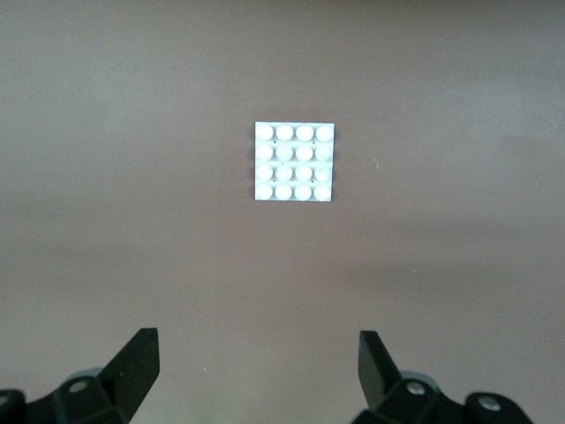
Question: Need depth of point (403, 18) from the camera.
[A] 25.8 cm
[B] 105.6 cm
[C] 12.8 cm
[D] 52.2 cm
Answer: [D]

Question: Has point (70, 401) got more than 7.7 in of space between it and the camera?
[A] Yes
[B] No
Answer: [B]

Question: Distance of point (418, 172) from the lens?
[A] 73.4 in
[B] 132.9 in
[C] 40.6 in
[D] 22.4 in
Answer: [D]

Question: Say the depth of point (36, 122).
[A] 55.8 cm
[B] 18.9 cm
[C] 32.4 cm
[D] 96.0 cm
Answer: [A]

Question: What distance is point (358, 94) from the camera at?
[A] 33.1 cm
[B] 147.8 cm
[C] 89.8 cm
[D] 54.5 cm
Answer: [D]

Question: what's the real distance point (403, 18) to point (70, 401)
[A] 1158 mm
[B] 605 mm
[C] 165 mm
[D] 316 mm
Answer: [B]

